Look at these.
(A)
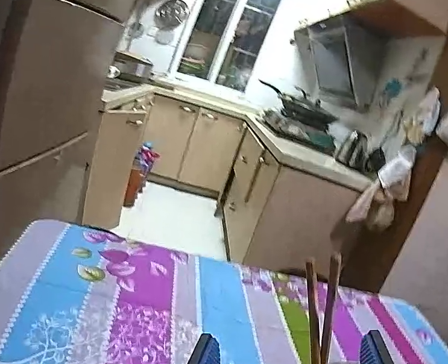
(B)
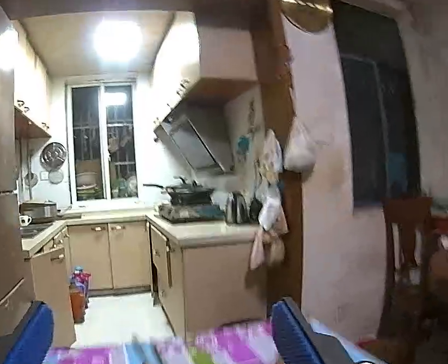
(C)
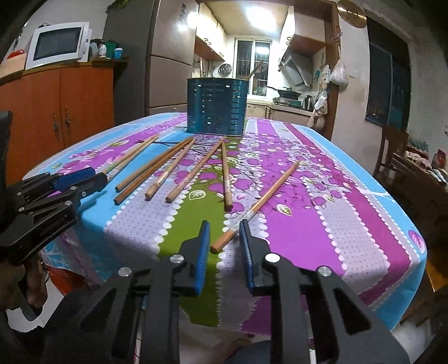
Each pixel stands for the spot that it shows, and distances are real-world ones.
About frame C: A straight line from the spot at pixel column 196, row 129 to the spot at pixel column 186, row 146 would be 0.11 meters long.
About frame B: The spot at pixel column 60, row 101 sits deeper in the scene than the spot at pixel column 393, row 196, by 1.21 meters.
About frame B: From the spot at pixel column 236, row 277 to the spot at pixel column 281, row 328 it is 1.82 meters.
